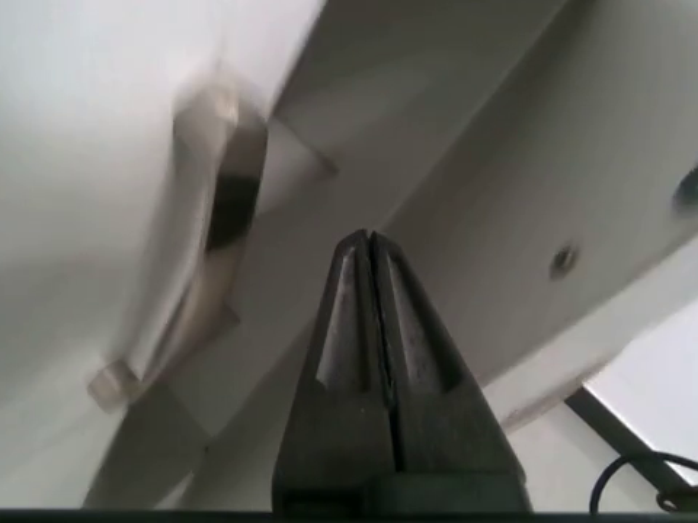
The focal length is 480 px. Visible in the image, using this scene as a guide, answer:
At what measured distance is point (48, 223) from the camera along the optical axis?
112mm

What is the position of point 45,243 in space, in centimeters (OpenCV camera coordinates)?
(-7.7, -0.5, 11.5)

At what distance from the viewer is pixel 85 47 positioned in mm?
96

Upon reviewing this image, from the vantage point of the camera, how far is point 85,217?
12.2 cm

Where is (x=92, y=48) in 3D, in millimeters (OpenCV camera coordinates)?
(-55, -46, 98)

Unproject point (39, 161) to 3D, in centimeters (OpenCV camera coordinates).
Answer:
(-6.9, -2.2, 10.1)

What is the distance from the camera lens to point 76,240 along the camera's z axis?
0.124m

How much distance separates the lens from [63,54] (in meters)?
0.093

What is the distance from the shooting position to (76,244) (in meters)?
0.124

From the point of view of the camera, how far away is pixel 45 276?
121 mm

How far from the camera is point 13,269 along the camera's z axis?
111 millimetres

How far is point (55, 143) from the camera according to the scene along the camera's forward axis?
10.2cm
